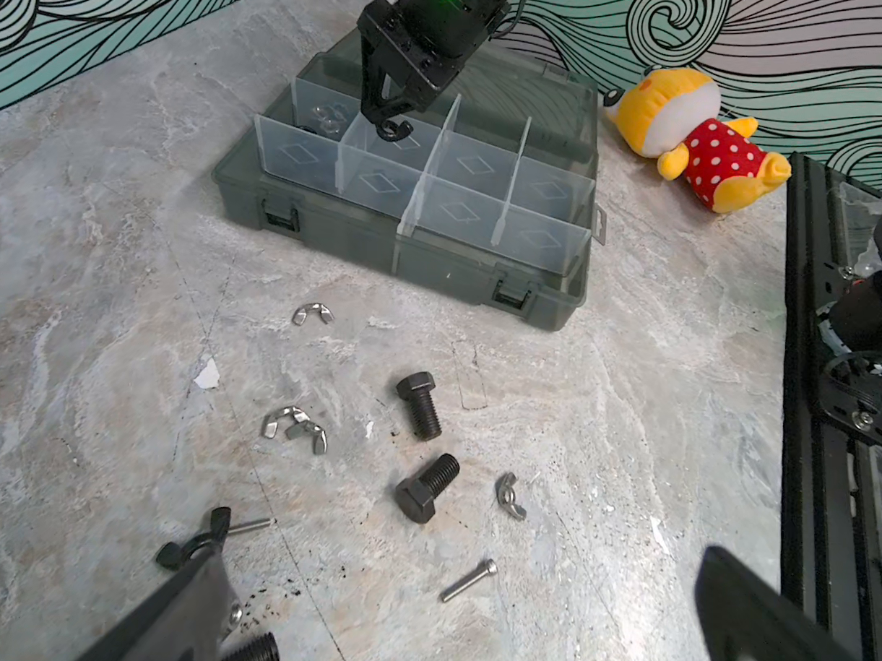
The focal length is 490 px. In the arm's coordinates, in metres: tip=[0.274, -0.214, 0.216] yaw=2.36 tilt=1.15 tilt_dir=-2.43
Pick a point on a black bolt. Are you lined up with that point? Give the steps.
Black bolt: pixel (417, 490)
Going straight down, the gripper lands at: (399, 652)
Gap right in the image ≈ 0.004 m
Gap up in the image ≈ 0.073 m
Image right, in the arm's axes = (cos(yaw), sin(yaw)) = (cos(2.36), sin(2.36)) = (-0.710, 0.704)
Image up, in the arm's axes = (-sin(yaw), cos(yaw)) = (-0.704, -0.710)
Move = gap right · image right + gap up · image up = 0.004 · (-0.710, 0.704) + 0.073 · (-0.704, -0.710) = (-0.054, -0.049) m
Target = tip + move = (0.274, -0.214) + (-0.054, -0.049) = (0.220, -0.263) m
Distance to move = √((-0.054)² + (-0.049)²) = 0.073 m
Lined up (within 0.02 m)? 0.073 ≥ 0.02, so no
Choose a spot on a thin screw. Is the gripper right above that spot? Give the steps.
Thin screw: pixel (485, 571)
Going straight down, the gripper lands at: (399, 652)
Gap right in the image ≈ 0.047 m
Gap up in the image ≈ 0.037 m
Image right, in the arm's axes = (cos(yaw), sin(yaw)) = (cos(2.36), sin(2.36)) = (-0.710, 0.704)
Image up, in the arm's axes = (-sin(yaw), cos(yaw)) = (-0.704, -0.710)
Move = gap right · image right + gap up · image up = 0.047 · (-0.710, 0.704) + 0.037 · (-0.704, -0.710) = (-0.059, 0.007) m
Target = tip + move = (0.274, -0.214) + (-0.059, 0.007) = (0.215, -0.207) m
Distance to move = √((-0.059)² + 0.007²) = 0.059 m
Lined up (within 0.02 m)? 0.059 ≥ 0.02, so no
